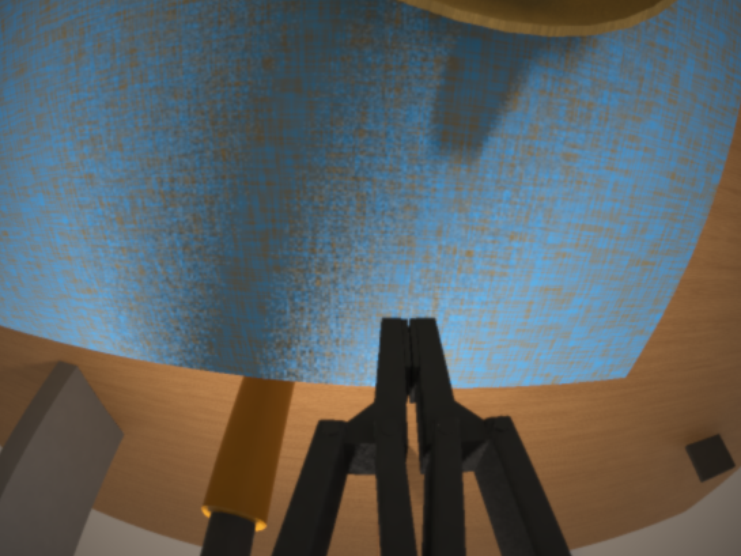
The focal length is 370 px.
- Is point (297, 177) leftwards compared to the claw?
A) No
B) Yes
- B
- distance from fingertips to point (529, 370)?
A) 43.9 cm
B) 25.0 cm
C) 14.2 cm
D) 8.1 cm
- C
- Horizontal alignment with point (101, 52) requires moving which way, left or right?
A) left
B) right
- A
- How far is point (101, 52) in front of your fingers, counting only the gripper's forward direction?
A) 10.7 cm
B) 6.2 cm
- B
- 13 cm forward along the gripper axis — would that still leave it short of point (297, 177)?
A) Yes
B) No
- B
